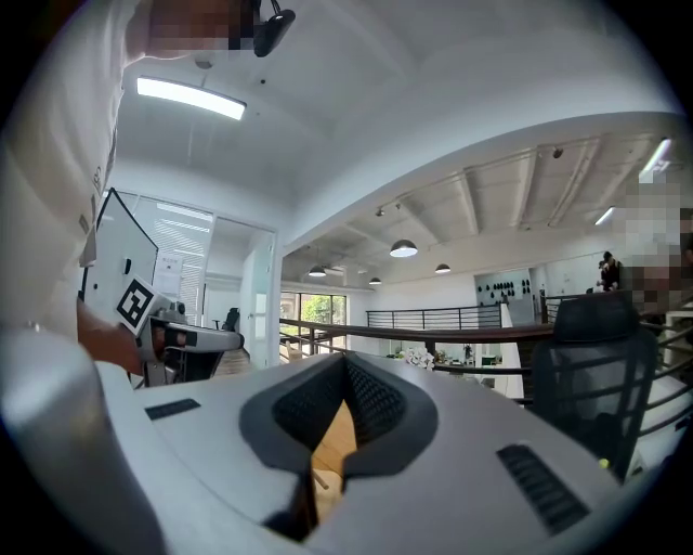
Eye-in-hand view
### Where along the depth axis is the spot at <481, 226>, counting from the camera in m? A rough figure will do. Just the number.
4.6

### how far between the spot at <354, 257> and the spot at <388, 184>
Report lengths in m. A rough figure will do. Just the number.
5.7

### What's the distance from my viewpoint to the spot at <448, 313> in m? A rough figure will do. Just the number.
5.6

